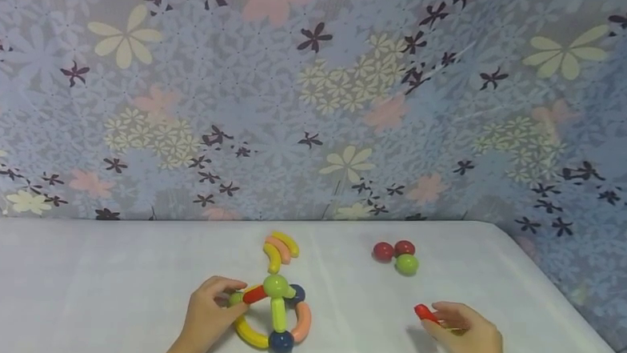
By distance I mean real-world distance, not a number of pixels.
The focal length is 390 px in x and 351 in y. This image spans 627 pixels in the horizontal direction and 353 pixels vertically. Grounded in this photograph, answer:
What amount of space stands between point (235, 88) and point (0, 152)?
42.2 centimetres

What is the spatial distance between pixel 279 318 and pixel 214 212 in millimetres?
287

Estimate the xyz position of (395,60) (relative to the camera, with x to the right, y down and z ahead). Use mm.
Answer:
(112, -181, 569)

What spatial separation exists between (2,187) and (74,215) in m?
0.140

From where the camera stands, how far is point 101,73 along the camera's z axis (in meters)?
0.477

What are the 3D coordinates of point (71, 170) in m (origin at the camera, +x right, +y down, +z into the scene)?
(-0.417, -0.010, 0.605)

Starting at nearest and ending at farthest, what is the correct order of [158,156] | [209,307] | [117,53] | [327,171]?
[117,53] → [209,307] → [158,156] → [327,171]

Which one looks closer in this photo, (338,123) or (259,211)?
(338,123)

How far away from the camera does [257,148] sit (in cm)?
62.8

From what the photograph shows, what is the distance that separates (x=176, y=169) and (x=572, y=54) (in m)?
0.624

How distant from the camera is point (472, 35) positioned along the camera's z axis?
60.1cm

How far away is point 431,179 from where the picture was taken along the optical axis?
0.792 metres

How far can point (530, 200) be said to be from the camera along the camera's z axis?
784 mm

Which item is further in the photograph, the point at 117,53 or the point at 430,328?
the point at 430,328

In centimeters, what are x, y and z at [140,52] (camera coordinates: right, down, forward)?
(-22.4, -18.1, 46.9)

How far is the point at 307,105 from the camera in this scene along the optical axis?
577mm

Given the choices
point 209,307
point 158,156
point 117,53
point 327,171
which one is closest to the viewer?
point 117,53

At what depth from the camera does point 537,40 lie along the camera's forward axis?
0.635 metres

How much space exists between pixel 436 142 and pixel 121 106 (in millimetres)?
532

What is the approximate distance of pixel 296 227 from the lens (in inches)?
30.93

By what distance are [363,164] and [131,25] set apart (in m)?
0.450

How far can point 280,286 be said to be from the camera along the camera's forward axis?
539mm

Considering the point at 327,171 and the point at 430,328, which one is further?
the point at 327,171
